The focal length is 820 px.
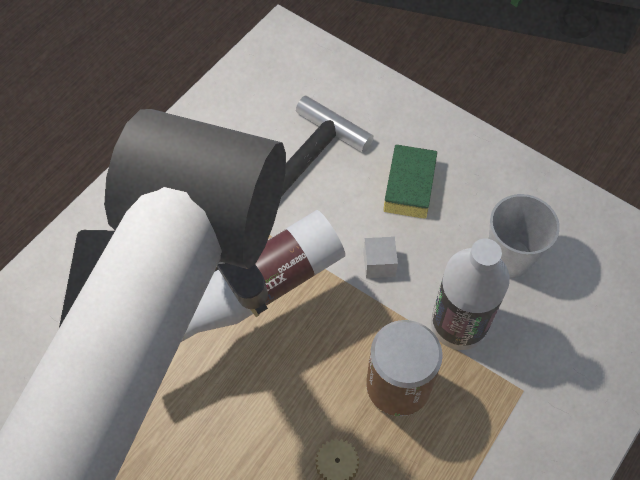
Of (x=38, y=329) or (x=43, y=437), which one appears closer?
(x=43, y=437)

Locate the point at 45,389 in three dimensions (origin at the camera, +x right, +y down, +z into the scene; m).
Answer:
(-0.163, 0.089, 0.484)

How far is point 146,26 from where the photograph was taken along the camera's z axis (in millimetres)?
2150

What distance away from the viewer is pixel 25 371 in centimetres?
94.6

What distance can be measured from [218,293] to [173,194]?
29.3 cm

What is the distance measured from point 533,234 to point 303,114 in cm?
34.3

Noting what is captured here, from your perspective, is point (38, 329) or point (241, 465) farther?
point (38, 329)

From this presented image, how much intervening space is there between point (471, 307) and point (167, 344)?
0.41 meters

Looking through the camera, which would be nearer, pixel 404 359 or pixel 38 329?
pixel 404 359

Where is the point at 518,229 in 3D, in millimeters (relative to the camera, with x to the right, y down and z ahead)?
(244, -13, 1002)

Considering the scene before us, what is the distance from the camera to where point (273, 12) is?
1.21m

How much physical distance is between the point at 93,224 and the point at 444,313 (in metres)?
0.46

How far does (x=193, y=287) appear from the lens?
1.803 feet

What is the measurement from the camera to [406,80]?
1144 mm

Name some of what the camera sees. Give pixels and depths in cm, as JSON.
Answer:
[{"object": "bottle", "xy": [470, 295], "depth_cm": 83.6}, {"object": "gear", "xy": [334, 456], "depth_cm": 87.6}]

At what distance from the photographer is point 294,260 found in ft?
2.81

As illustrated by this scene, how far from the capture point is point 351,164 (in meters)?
1.08

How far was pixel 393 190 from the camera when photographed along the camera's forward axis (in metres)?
1.02
